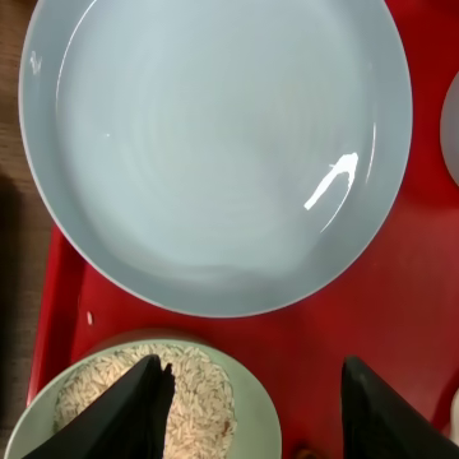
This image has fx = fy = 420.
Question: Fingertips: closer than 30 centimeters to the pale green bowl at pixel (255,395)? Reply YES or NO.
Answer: YES.

